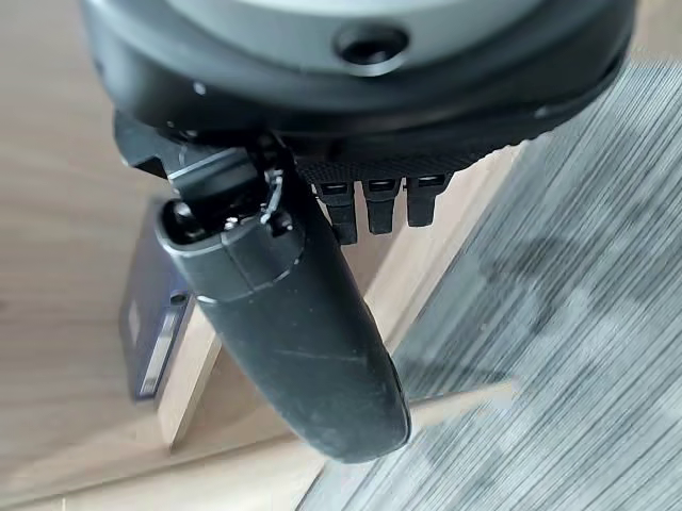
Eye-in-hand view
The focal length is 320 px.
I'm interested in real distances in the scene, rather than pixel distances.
Distance (the spot at pixel (579, 346), the spot at pixel (623, 195)): 24 centimeters
the spot at pixel (443, 272) depth estimate: 67 centimeters
extra depth of the spot at pixel (520, 365) over the spot at pixel (664, 29): 19 centimeters
the spot at pixel (572, 291) depth from viewpoint: 52 centimeters
d(the spot at pixel (572, 291), the spot at pixel (343, 381)): 58 centimeters
